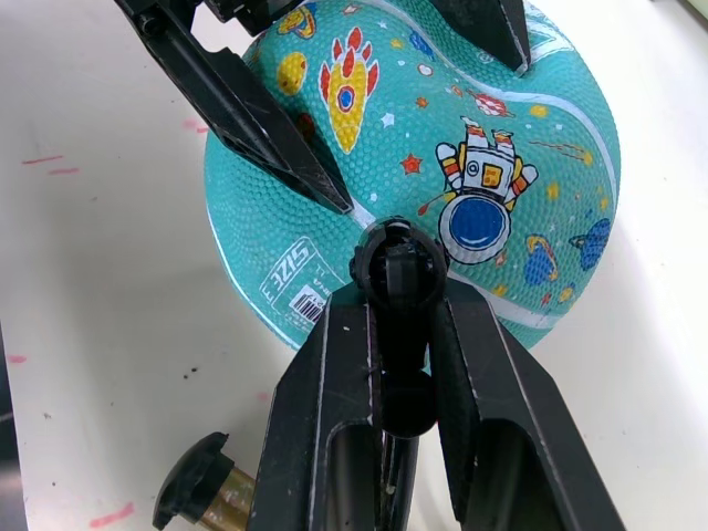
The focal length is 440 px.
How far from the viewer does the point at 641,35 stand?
0.371 m

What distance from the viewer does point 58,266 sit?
252 millimetres

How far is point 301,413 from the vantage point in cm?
6.2

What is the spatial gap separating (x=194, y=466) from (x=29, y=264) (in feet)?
0.502

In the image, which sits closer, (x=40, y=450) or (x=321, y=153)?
(x=321, y=153)

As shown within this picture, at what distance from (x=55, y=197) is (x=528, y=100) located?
0.269 metres

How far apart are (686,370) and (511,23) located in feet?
0.898

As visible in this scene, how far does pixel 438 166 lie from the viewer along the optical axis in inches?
4.47

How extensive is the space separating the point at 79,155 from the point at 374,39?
23.0cm

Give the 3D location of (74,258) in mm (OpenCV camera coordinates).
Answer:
(-164, -2, 255)

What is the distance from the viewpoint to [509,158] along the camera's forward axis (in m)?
0.118

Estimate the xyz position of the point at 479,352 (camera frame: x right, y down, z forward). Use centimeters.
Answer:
(2.0, 1.4, 6.9)

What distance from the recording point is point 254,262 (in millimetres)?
139

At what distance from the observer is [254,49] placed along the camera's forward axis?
142 mm

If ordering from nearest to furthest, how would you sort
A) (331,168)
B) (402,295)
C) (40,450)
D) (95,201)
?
(402,295), (331,168), (40,450), (95,201)

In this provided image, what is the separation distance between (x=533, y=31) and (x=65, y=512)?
30.3cm

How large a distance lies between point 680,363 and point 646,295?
0.049m

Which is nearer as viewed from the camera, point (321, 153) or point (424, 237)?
point (424, 237)

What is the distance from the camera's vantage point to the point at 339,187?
4.70 inches

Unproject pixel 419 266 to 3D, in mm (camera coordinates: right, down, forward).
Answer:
(13, 1, 86)

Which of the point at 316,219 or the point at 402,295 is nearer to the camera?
the point at 402,295

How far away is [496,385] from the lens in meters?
0.064

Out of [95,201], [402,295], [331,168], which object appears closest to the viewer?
[402,295]
